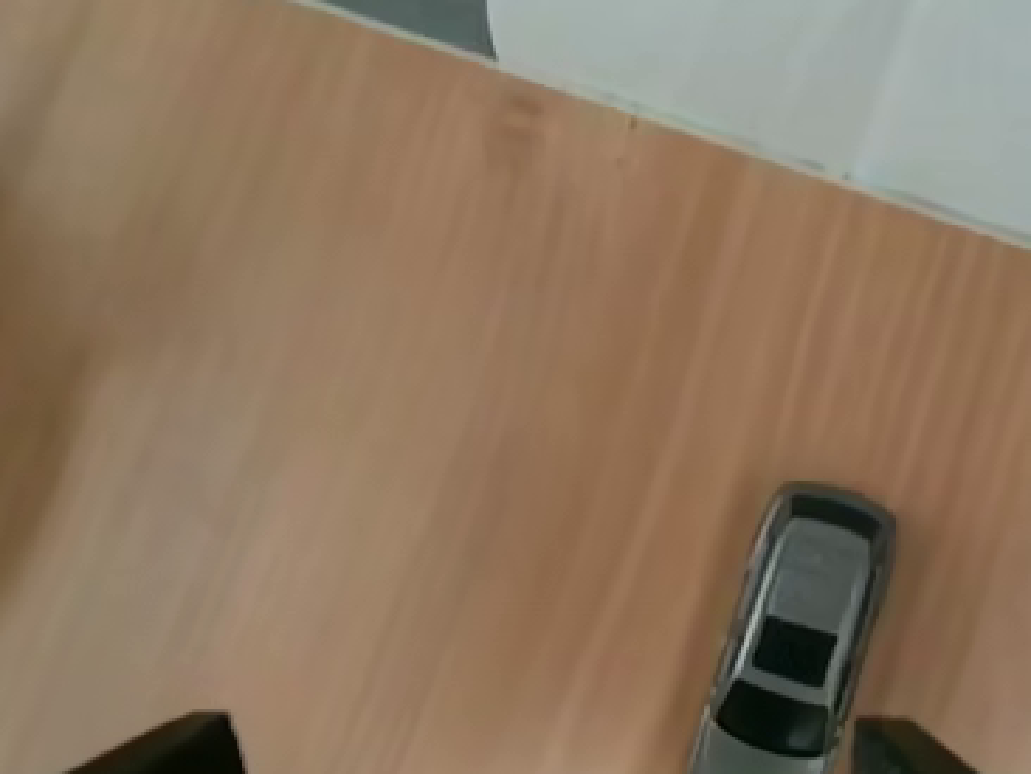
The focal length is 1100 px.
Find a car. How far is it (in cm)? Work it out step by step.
Position in the image: (792, 657)
Edge pixels: (724, 642), (857, 680)
Apparent size = sqrt((857 - 724)**2 + (680 - 642)**2) = 138 px
Actual size ~ 2.5 cm
Distance = focal length * actual size / apparent size = 1100 * 2.5 / 138 = 19.9 cm
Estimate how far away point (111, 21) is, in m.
0.239
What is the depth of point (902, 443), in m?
0.223
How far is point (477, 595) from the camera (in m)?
0.223
